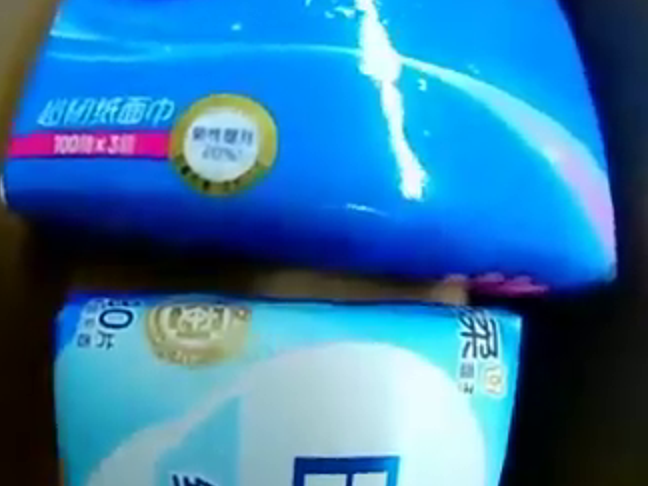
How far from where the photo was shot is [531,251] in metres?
0.077

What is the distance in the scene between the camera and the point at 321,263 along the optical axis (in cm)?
8.3

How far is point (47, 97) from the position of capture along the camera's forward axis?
2.64 inches

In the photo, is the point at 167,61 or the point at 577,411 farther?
the point at 577,411

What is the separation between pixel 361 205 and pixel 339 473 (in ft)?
0.142

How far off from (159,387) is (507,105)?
82 mm

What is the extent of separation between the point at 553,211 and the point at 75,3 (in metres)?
0.111

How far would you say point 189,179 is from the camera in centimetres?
6.9

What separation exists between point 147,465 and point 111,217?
4.5cm

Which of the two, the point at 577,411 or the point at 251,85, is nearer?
the point at 251,85

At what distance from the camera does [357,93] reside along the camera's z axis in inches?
2.86

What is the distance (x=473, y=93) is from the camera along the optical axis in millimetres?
77

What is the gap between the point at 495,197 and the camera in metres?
0.074

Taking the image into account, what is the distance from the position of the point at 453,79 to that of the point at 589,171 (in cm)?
3.6

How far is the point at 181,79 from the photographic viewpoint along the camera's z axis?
6.9cm

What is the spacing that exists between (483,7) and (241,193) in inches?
2.92

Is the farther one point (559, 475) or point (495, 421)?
point (559, 475)

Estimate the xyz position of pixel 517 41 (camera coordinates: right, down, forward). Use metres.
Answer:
(0.047, -0.049, 0.084)

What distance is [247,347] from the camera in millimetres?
58

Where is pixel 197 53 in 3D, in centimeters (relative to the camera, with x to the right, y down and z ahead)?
(-2.2, -3.6, 7.1)

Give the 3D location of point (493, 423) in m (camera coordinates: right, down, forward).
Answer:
(0.030, 0.029, 0.064)
